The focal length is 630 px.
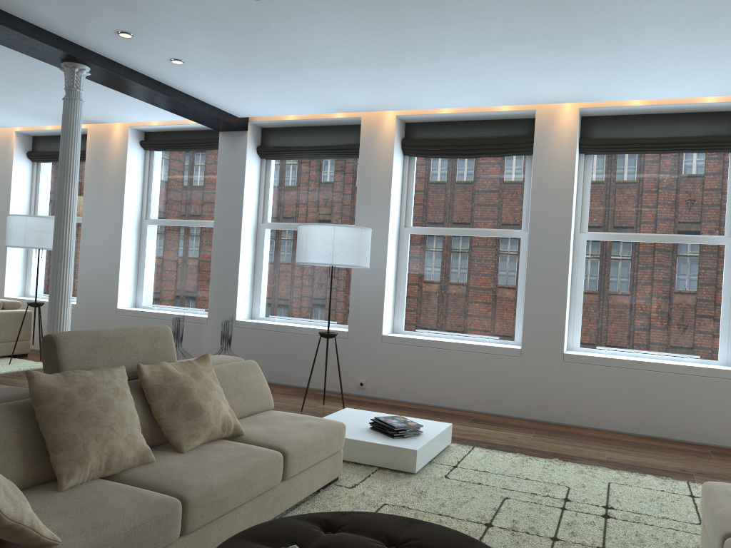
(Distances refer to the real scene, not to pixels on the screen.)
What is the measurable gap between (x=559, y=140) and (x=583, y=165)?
43cm

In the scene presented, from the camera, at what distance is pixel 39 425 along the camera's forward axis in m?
2.49

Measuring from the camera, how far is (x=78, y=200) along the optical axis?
8.86 m

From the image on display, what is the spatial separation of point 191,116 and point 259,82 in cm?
140

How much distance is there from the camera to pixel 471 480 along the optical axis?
404 centimetres

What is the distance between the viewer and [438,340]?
21.4 ft

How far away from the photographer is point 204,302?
26.1 ft

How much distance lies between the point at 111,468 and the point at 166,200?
6129 mm

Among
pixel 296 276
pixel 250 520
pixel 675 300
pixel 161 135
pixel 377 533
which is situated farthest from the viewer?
pixel 161 135

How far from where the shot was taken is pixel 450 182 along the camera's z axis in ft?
22.4

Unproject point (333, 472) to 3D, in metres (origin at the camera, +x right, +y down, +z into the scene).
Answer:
(-0.19, 1.19, 3.78)

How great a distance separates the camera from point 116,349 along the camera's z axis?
3062 millimetres

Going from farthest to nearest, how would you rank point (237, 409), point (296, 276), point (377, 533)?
point (296, 276) > point (237, 409) > point (377, 533)

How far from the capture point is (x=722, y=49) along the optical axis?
14.3ft

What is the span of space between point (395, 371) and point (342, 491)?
296 cm

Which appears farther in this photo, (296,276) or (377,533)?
(296,276)

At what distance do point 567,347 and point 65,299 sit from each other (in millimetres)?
4651

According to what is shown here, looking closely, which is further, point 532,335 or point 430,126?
point 430,126

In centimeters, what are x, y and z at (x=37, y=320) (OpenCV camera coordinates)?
(-445, 63, 859)

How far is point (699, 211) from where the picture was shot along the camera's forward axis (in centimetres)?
591

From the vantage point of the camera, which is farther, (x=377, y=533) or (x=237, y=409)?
(x=237, y=409)

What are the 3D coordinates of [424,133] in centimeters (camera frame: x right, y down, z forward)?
(64, -152, 687)

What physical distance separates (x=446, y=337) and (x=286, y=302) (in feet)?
6.51
